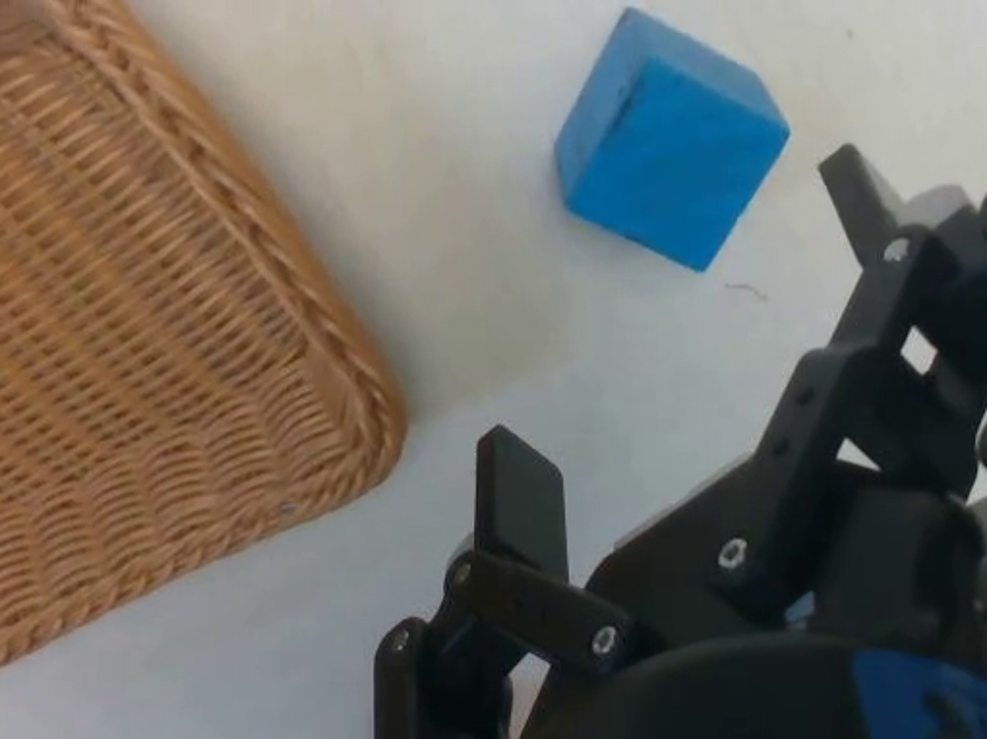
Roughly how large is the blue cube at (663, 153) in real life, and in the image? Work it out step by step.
True size ≈ 6.4 cm
Edges: (621, 235), (717, 52)
Apparent size = sqrt((717 - 621)^2 + (235 - 52)^2) = 207 px
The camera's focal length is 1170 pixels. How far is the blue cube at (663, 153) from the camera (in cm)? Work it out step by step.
Distance from the camera = focal length * true size / apparent size = 1170 * 6.4 / 207 = 36.2 cm
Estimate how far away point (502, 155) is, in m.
0.386
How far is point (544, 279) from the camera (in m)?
0.413
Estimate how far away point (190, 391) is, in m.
0.417
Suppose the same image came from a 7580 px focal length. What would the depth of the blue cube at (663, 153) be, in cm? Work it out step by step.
Distance from the camera = focal length * true size / apparent size = 7580 * 6.4 / 207 = 234.4 cm
